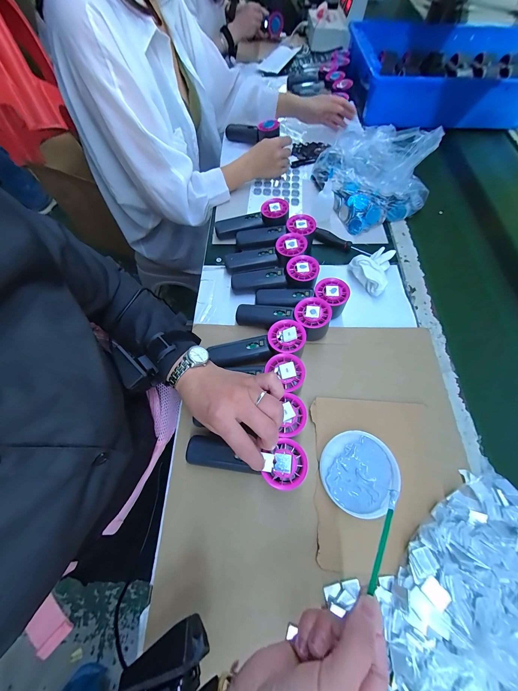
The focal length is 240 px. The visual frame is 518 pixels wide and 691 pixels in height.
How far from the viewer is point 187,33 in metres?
0.550

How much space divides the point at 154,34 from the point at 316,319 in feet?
1.879

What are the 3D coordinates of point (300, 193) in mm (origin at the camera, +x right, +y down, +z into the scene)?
(99, -367, 587)

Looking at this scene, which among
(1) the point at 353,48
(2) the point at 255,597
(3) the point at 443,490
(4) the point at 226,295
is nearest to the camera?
(2) the point at 255,597

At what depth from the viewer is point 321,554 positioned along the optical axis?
29.7cm

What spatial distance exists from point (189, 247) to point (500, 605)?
846 mm

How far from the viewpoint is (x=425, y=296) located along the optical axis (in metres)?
0.463

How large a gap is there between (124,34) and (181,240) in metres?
0.357

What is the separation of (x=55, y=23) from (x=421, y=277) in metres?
0.730

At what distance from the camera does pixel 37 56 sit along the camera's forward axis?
3.018ft

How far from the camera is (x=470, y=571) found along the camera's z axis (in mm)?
270

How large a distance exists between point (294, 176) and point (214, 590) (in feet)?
2.665

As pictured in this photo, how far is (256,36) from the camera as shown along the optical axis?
104.0cm

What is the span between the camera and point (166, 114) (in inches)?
18.80

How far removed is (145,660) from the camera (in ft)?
0.664

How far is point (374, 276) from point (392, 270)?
74mm

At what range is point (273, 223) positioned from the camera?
0.498 meters

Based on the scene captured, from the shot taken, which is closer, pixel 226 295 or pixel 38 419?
pixel 38 419

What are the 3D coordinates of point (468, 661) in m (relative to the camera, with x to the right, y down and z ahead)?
(0.198, 0.299, 0.230)

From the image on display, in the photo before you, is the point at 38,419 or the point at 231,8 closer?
the point at 38,419

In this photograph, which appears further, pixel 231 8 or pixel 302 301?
pixel 231 8

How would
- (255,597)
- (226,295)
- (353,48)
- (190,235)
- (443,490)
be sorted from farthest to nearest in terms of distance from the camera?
(353,48)
(190,235)
(226,295)
(443,490)
(255,597)

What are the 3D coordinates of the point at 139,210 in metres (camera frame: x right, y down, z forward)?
(-0.293, -0.332, 0.599)
